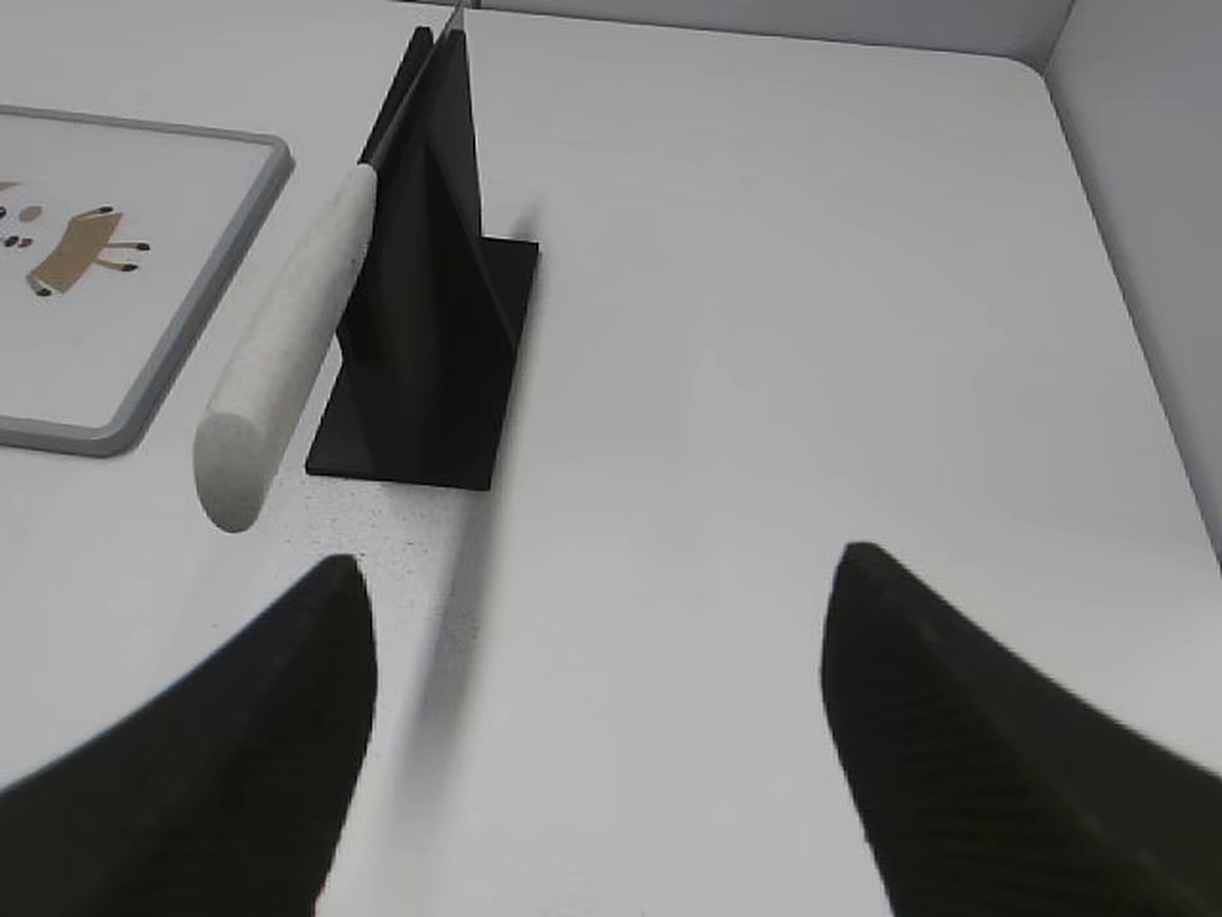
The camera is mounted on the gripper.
- measured depth of the knife stand located at (x=430, y=287): 38 cm
- width across the handle located at (x=293, y=339): 2 cm
- the handle located at (x=293, y=339) depth from viewpoint: 25 cm
